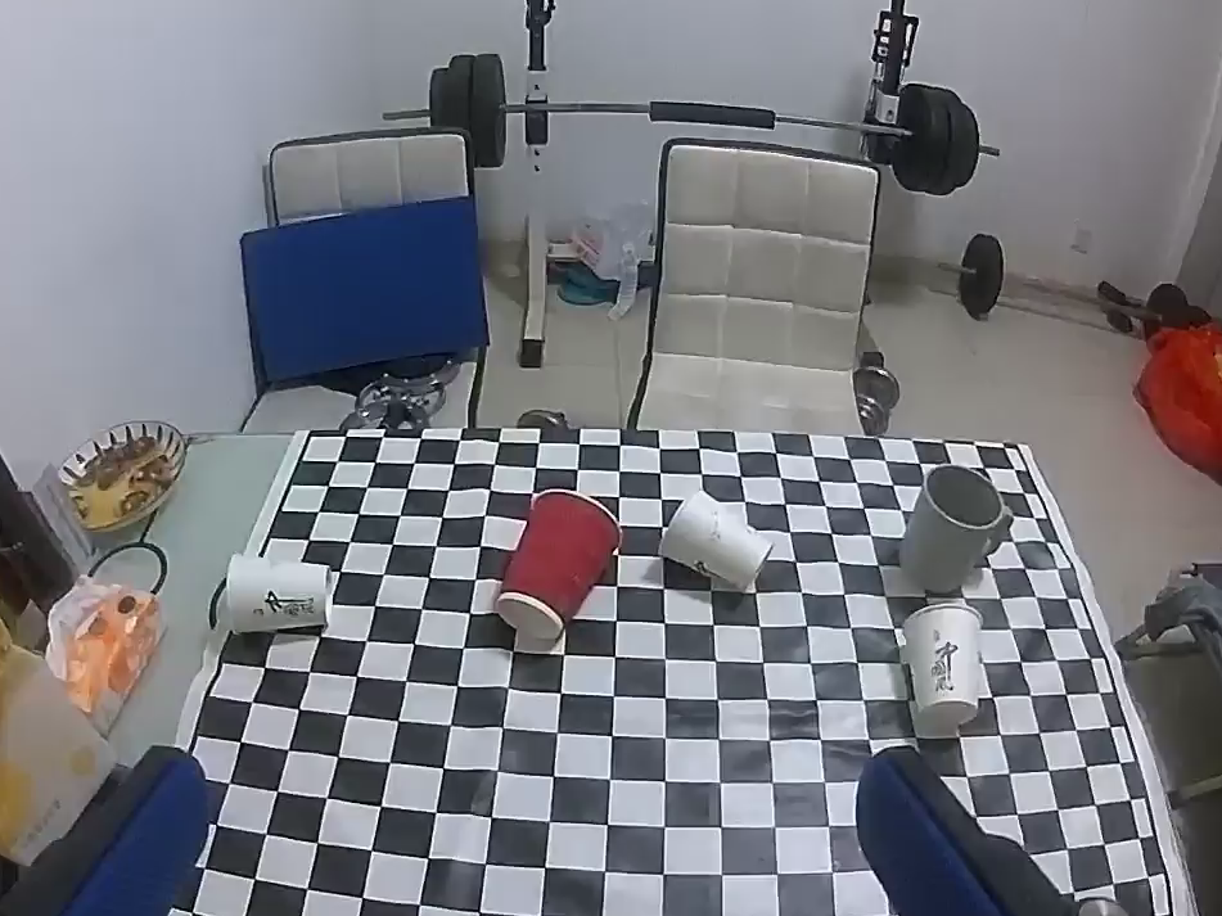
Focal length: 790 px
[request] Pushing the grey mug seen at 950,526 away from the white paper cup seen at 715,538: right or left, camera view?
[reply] right
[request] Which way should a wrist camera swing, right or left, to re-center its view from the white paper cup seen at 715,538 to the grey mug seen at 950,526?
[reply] right
